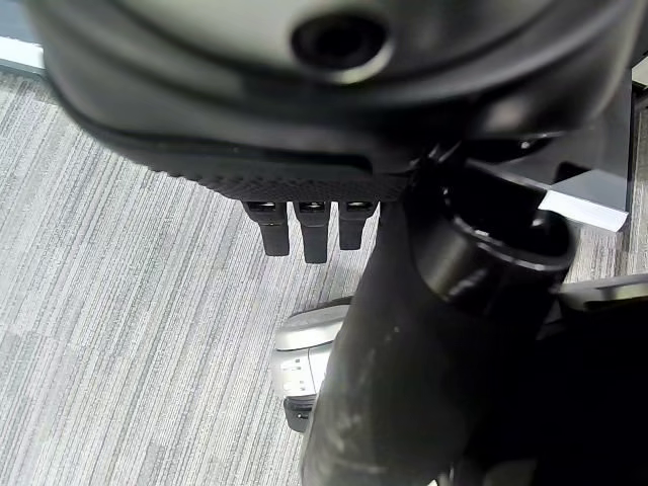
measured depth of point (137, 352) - 61 centimeters
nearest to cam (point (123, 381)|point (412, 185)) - Point (412, 185)
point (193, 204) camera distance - 67 centimeters
